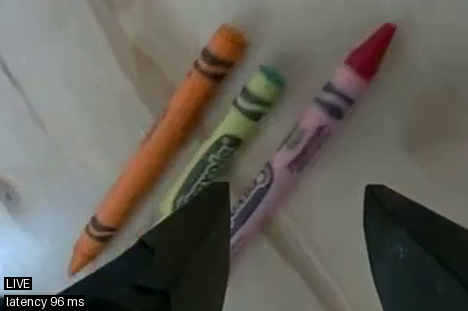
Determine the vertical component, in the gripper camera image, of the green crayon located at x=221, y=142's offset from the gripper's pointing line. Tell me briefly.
Nudge it 0.010 m up.

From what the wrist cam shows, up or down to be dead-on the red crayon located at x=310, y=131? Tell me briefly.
Nudge it up.

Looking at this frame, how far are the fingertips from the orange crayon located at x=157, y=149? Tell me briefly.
About 0.042 m from the orange crayon located at x=157, y=149.

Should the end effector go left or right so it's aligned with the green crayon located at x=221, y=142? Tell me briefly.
It's left for the green crayon located at x=221, y=142.

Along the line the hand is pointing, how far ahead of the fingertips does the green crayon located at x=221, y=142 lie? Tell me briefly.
0.014 m forward.

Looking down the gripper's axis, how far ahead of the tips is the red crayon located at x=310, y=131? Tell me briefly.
Close to 0.010 m.

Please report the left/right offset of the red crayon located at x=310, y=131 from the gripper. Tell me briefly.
0.003 m to the right or so.

